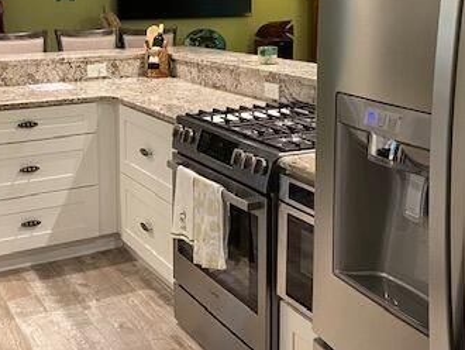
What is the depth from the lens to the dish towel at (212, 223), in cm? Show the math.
Edges: (209, 179), (209, 270)
Physical size across the view ≈ 31.0 cm
Size in pixels = 270 − 179 = 91 px
Focal length ≈ 660 px
Distance = focal length × physical size ÷ size in pixels = 660 × 31.0 ÷ 91 = 224.8 cm
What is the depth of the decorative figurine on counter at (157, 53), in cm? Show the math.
Edges: (157, 23), (157, 77)
Physical size across the view ≈ 32.7 cm
Size in pixels = 77 − 23 = 54 px
Distance = focal length × physical size ÷ size in pixels = 660 × 32.7 ÷ 54 = 399.7 cm
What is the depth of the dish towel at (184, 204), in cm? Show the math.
Edges: (186, 167), (181, 238)
Physical size across the view ≈ 26.2 cm
Size in pixels = √((186 − 181)² + (238 − 167)²) = 71 px
Distance = focal length × physical size ÷ size in pixels = 660 × 26.2 ÷ 71 = 243.5 cm
